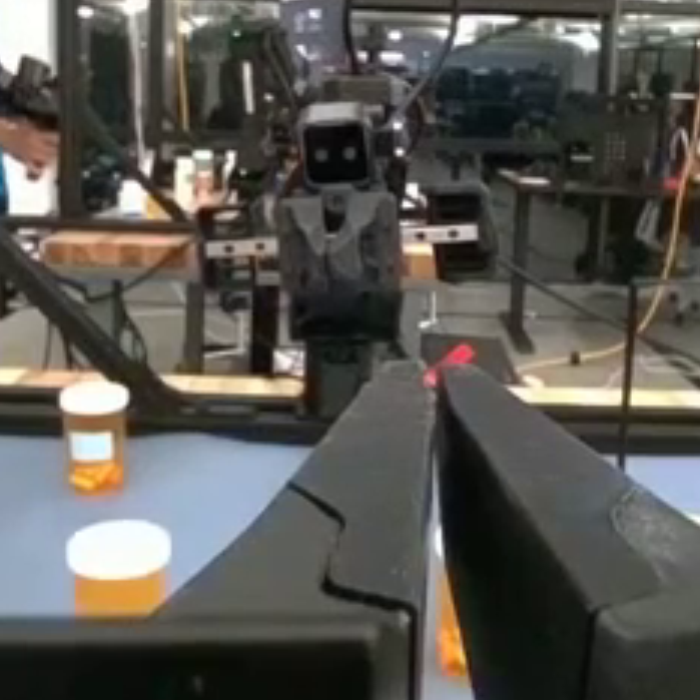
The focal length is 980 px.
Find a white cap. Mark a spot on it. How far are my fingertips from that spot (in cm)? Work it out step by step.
Where the fingertips would meet: pixel (454, 414), depth ≈ 10.9 cm
White cap: pixel (118, 551), depth ≈ 44.3 cm
Forward = object depth − fingertip depth = 44.3 − 10.9 = 33.4 cm
Right of the fingertips ≈ -12.0 cm
Down from the fingertips ≈ 11.9 cm
Distance = √(forward² + right² + down²) = √(33.4² + (-12.0)² + 11.9²) = 37.4 cm
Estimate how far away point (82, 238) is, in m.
1.762
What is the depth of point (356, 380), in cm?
76.2
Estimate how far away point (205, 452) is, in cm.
74.0
